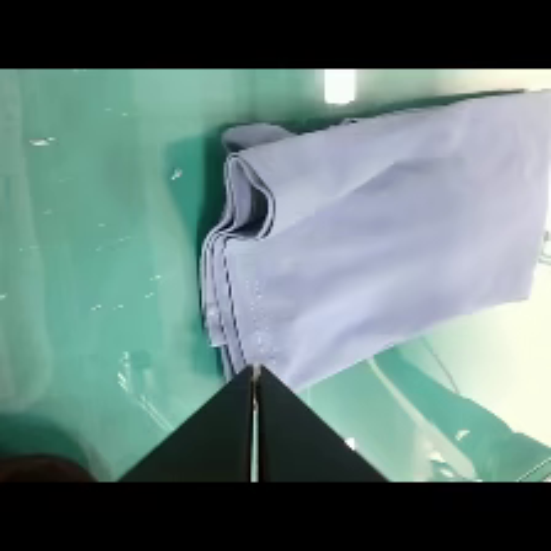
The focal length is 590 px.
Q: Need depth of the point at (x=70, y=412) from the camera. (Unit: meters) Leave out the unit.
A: 0.354
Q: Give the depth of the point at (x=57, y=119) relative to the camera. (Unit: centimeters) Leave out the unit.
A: 30.4
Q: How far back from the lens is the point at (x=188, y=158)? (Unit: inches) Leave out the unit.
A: 13.7
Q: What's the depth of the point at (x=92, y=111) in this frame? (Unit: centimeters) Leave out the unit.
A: 31.2
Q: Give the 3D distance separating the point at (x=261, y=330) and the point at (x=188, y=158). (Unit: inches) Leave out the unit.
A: 5.1
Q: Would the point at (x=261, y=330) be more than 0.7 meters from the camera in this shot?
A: no
